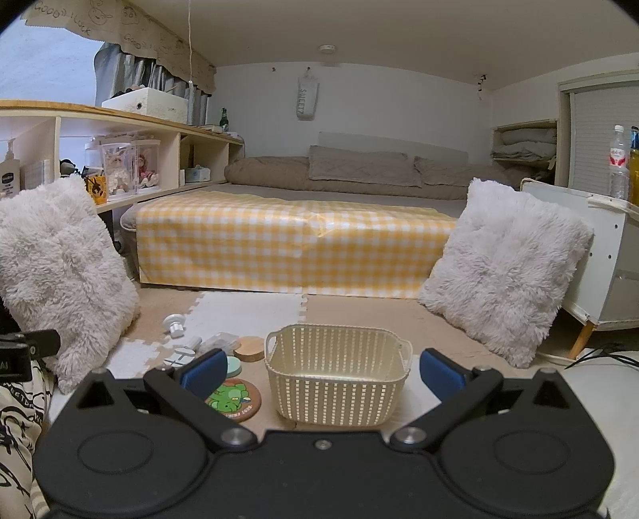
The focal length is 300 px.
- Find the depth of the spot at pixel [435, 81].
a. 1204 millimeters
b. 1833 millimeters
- b. 1833 millimeters
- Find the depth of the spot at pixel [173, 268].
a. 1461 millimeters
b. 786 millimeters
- b. 786 millimeters
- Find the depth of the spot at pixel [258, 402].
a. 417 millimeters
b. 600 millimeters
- a. 417 millimeters
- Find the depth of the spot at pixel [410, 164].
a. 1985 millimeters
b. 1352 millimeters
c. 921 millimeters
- a. 1985 millimeters
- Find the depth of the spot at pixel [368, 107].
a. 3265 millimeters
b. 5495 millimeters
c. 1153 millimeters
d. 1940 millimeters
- d. 1940 millimeters
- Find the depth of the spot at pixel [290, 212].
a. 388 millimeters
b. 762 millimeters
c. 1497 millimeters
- b. 762 millimeters
